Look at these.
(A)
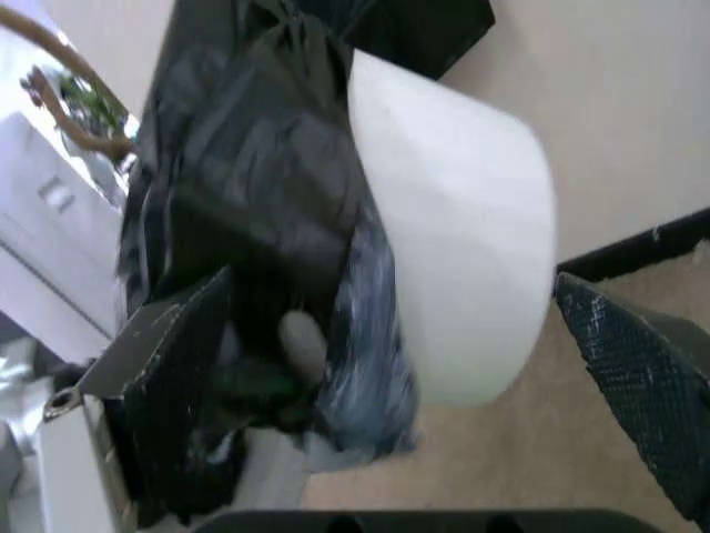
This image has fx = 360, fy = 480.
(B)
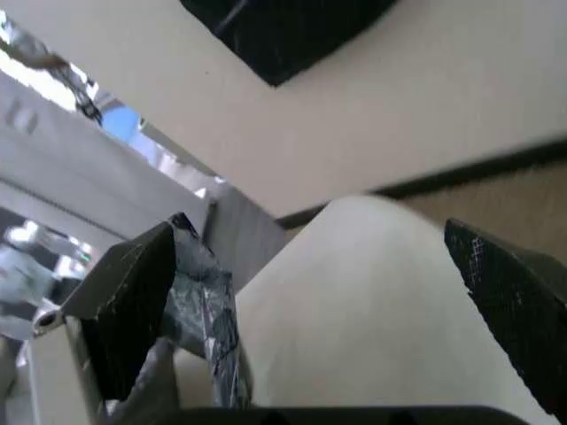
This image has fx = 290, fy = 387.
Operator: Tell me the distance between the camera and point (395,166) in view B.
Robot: 64 centimeters
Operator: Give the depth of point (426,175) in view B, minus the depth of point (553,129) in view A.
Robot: 10 centimeters
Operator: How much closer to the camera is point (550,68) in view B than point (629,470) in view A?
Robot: 8 centimeters
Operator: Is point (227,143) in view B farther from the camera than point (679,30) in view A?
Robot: Yes
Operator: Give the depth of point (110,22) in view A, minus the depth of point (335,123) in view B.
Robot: 11 centimeters
